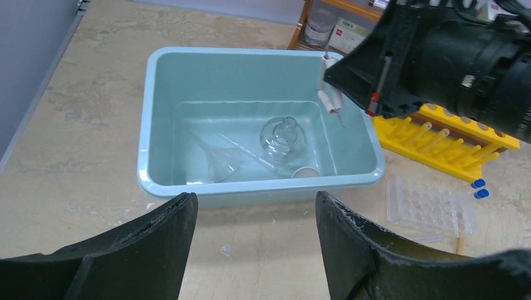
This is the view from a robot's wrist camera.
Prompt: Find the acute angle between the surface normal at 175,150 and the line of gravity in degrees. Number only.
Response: 80

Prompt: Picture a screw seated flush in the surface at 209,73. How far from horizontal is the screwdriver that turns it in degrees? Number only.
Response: 2

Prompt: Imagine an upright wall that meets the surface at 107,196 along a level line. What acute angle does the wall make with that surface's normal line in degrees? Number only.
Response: 0

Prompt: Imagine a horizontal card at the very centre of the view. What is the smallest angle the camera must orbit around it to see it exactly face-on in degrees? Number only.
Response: 29

